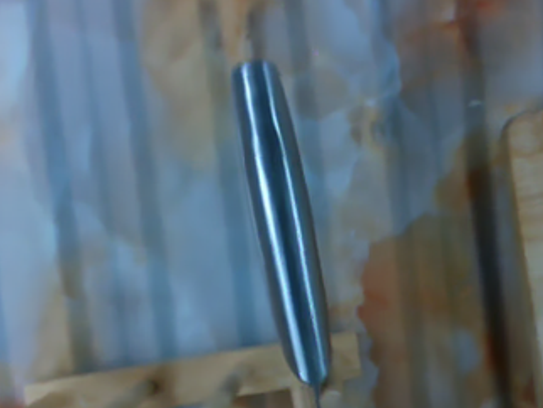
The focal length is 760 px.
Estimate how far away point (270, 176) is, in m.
0.267
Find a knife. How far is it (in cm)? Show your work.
Location: (284, 231)
Endpoints: (260, 244), (314, 235)
Size in the image = √((314 - 260)² + (244 - 235)²) = 55 px
True size ≈ 2.0 cm
Depth = focal length · true size / size in the image = 760 · 2.0 / 55 = 27.6 cm
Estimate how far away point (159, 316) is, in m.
0.370
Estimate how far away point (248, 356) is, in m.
0.367
